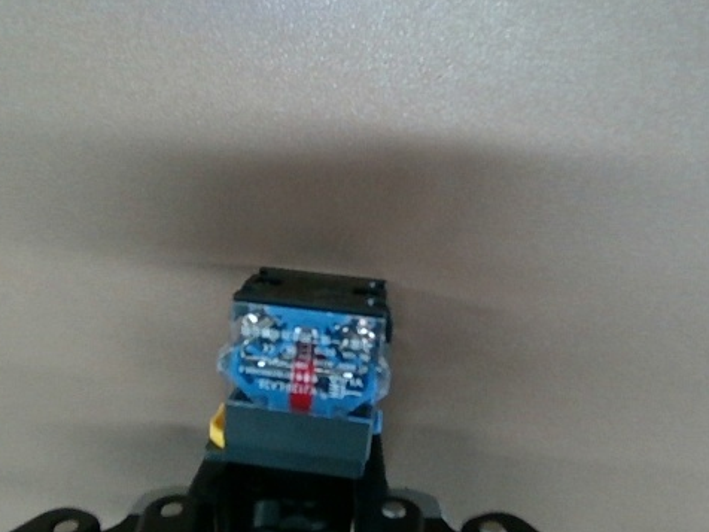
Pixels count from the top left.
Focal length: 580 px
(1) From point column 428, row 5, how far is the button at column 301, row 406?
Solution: Approximately 0.093 meters.
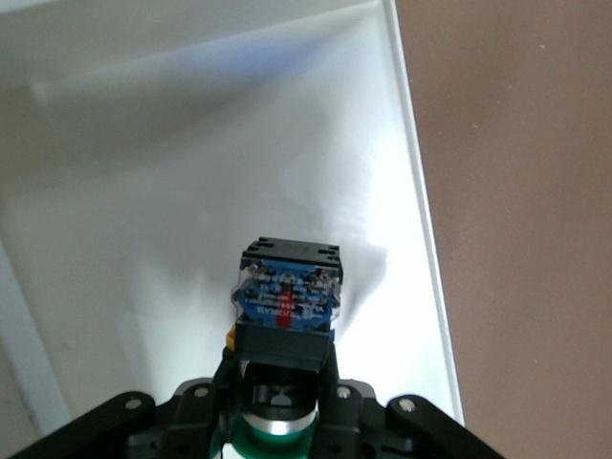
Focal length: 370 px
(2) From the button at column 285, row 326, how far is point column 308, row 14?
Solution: Approximately 0.137 meters.
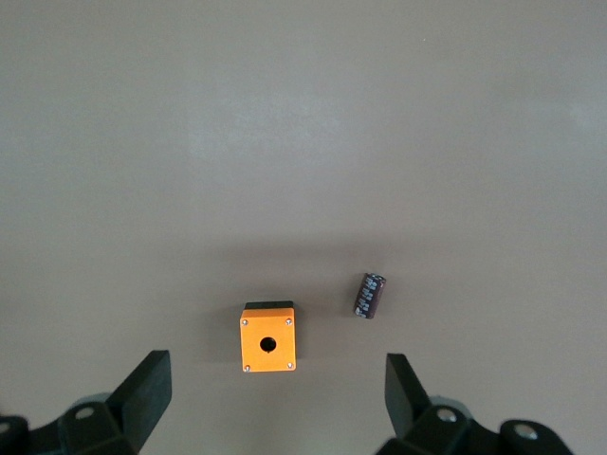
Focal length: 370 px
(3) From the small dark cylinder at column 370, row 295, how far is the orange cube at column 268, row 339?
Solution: Approximately 0.156 meters.
